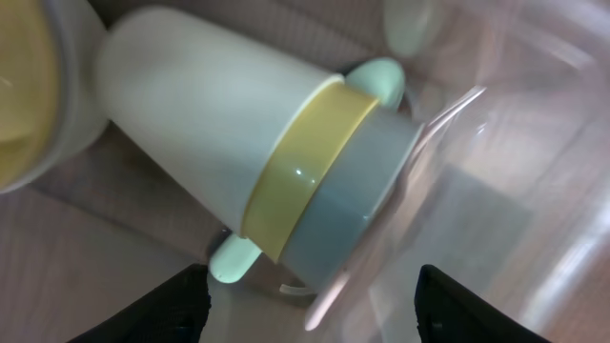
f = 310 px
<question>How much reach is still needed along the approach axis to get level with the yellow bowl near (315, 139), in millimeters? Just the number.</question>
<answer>22</answer>
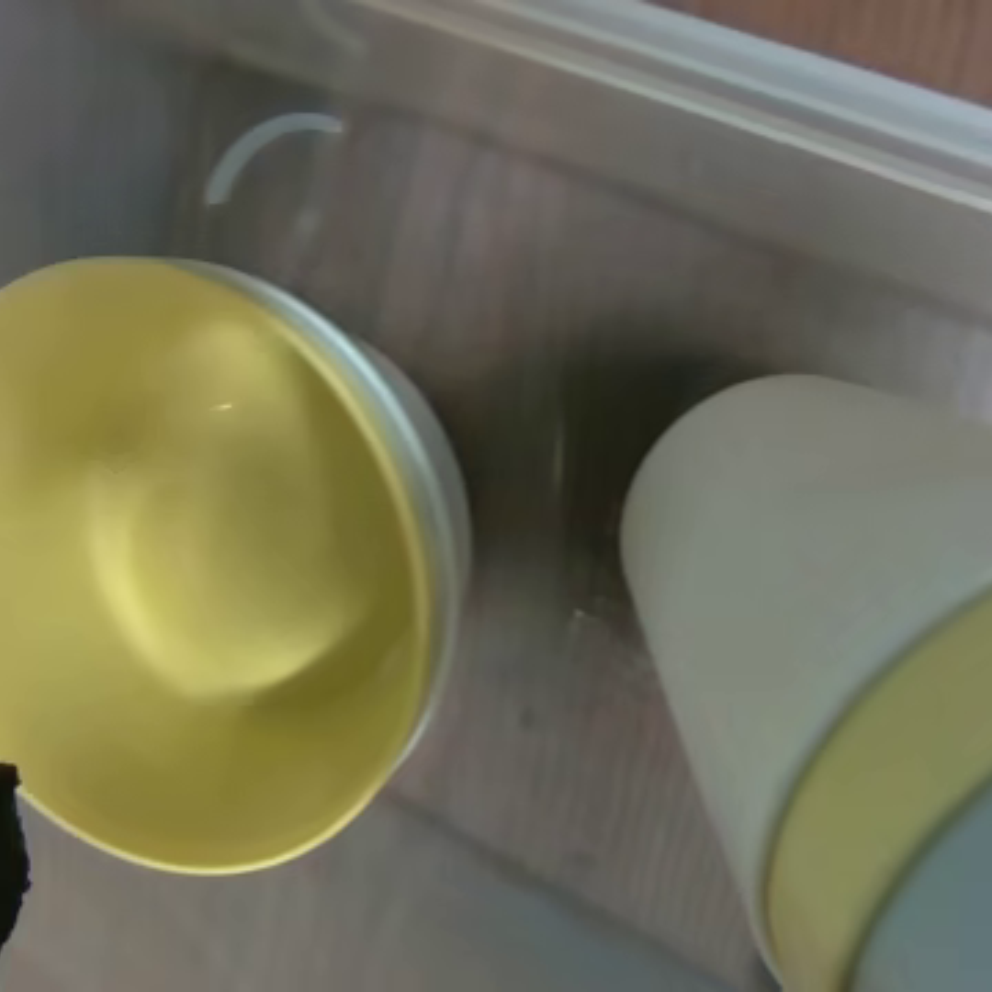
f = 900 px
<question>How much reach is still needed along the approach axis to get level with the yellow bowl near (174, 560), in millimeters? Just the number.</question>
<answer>123</answer>
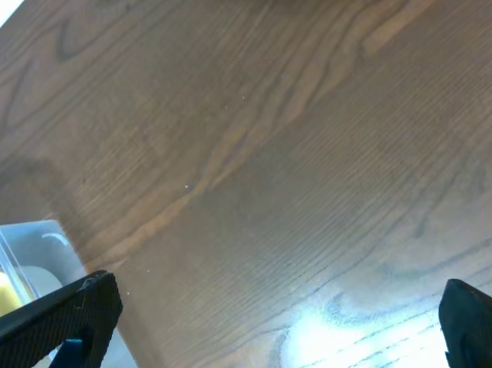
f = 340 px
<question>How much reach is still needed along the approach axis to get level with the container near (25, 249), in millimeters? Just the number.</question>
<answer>241</answer>
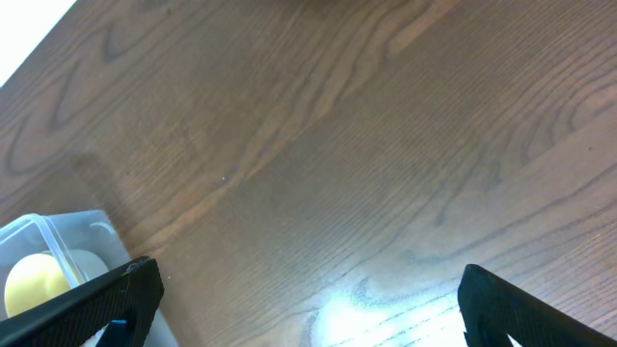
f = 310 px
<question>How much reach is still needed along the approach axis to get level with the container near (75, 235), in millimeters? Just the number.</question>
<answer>245</answer>
